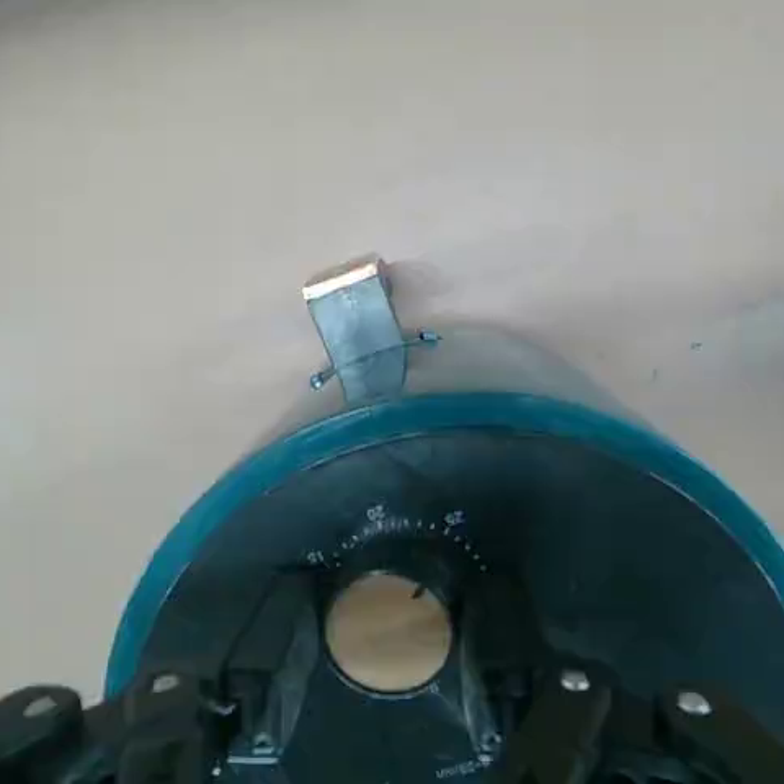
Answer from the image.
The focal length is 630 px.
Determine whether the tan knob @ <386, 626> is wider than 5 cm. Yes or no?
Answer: No.
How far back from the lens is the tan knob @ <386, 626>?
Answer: 14.8 cm, roughly.
